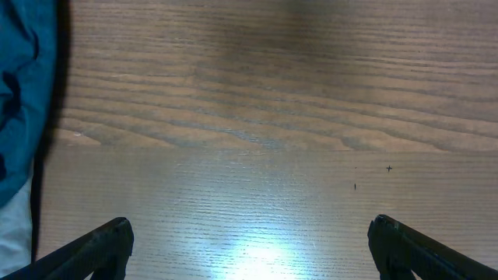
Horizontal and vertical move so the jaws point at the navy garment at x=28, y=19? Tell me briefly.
Move 7.7 in left and 2.8 in up.
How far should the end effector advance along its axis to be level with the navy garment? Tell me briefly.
I'd say 6.9 in.
